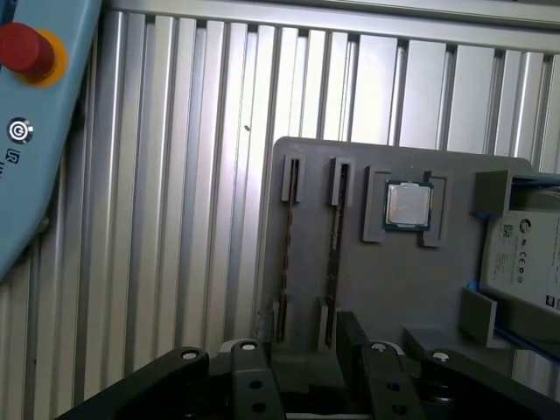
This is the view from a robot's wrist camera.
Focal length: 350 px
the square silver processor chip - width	1.3 inches
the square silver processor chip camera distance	10.2 inches
